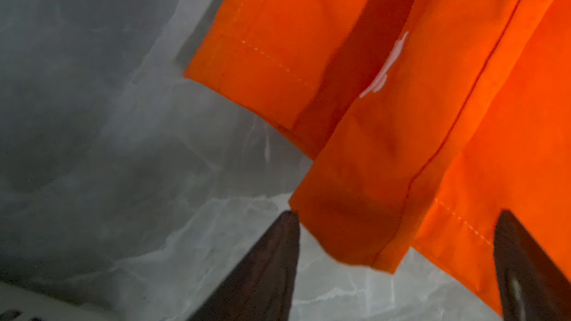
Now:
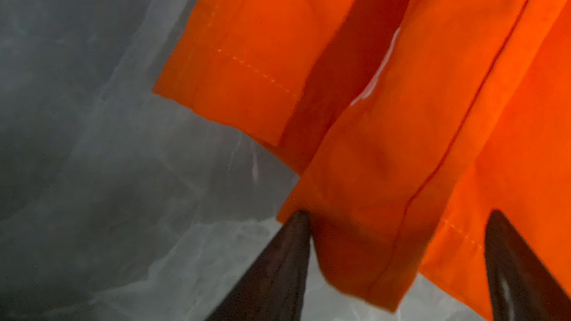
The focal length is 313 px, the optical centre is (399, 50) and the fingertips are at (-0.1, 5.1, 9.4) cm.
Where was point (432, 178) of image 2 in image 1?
[432, 160]
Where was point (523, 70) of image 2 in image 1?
[509, 69]
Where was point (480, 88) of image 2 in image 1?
[475, 84]
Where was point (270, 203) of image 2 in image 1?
[280, 181]
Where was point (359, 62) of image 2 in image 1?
[365, 57]
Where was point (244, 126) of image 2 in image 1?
[262, 110]
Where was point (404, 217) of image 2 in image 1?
[408, 195]
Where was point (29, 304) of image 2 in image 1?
[54, 270]
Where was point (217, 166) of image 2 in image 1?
[233, 146]
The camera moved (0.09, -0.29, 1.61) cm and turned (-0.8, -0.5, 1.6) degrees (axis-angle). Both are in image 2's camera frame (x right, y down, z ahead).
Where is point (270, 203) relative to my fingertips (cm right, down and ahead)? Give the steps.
Same point in image 1: (280, 181)
Lens distortion: small
Corrected for the turn = (280, 181) rotated by (0.8, 0.5, -1.6) degrees = (287, 179)
Shift in y = 179 − 203 = -24 px
Pixels from centre = 179 − 50 = 129 px
Depth = (focal length × move down − pixels from centre × move ahead) ÷ shift = (313 × (-0.29) − 129 × 1.61) ÷ (-24) = (-90.77 − 207.69) ÷ (-24) = -298.46 ÷ (-24) = 12.4 cm
Right of the camera ≈ -5.1 cm
Down from the camera ≈ 5.7 cm
From the fingertips = (right, down, depth) − fingertips = (-5.1, 5.7, 12.4) − (-0.1, 5.1, 9.4) = (-5.0, 0.6, 3.0) cm
Would closing now pinch that exact spot? no
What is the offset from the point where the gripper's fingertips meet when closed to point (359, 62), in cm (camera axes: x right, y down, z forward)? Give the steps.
Same point in image 1: (365, 57)
Lens distortion: small
Corrected for the turn = (365, 57) rotated by (0.8, 0.5, -1.6) degrees = (368, 54)
Shift in x = 368 − 359 = 9 px, too small to triangulate
Estimated depth ≈ 11.2 cm
Right of the camera = (x − centre x) × depth ÷ focal length = (359 − 399) × 11.2 ÷ 313 = -1.4 cm
Down from the camera = (y − centre y) × depth ÷ focal length = (62 − 50) × 11.2 ÷ 313 = 0.4 cm
From the fingertips = (right, down, depth) − fingertips = (-1.4, 0.4, 11.2) − (-0.1, 5.1, 9.4) = (-1.3, -4.7, 1.8) cm
Would closing now pinch that exact spot? no
